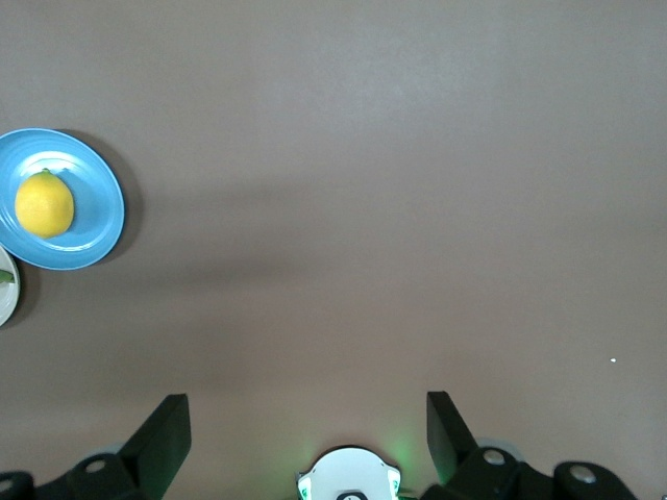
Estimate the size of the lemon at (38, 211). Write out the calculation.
Physical span: about 7.5 cm
Edges: (23, 227), (65, 185)
Apparent span = sqrt((65 - 23)^2 + (227 - 185)^2) = 59 px
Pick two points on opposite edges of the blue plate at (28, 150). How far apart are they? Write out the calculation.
Physical span: about 19.5 cm
Edges: (62, 132), (62, 269)
Apparent span = 269 - 132 = 137 px
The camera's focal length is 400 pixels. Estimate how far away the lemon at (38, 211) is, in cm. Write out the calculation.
Distance = focal length * physical span / apparent span = 400 * 7.5 / 59 = 50.8 cm
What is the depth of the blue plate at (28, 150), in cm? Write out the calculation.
Distance = focal length * physical span / apparent span = 400 * 19.5 / 137 = 56.9 cm
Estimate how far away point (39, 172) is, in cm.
53.5
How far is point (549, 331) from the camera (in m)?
0.662
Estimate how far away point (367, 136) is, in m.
0.567
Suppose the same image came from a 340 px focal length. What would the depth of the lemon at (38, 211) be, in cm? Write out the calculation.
Distance = focal length * physical span / apparent span = 340 * 7.5 / 59 = 43.2 cm
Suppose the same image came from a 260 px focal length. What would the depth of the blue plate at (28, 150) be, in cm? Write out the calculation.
Distance = focal length * physical span / apparent span = 260 * 19.5 / 137 = 37.0 cm
